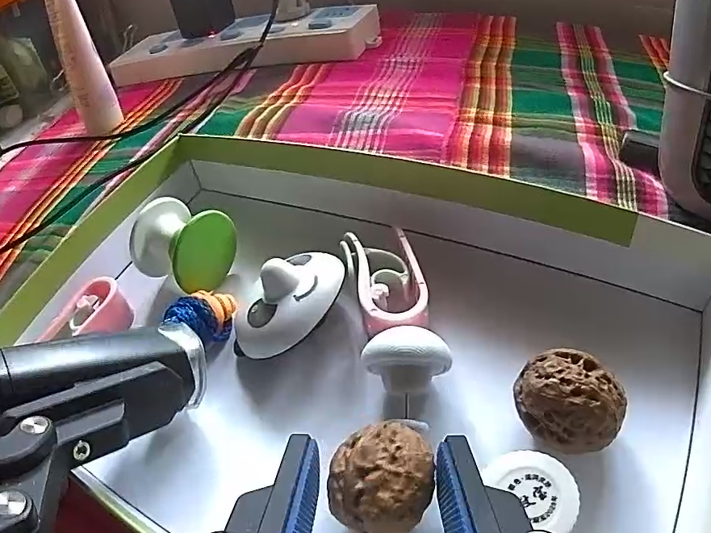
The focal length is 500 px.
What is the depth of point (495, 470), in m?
0.12
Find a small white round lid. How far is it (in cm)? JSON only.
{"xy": [535, 477], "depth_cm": 11.4}
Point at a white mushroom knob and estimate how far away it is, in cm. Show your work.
Position in the image: (405, 357)
Opposite edges: (382, 379), (433, 332)
Size in pixels = √((433 − 382)² + (379 − 332)²) = 69 px
Real size ≈ 2.0 cm
Depth = focal length × real size / size in pixels = 500 × 2.0 / 69 = 14.5 cm
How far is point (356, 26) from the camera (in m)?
0.33
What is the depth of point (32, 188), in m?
0.29
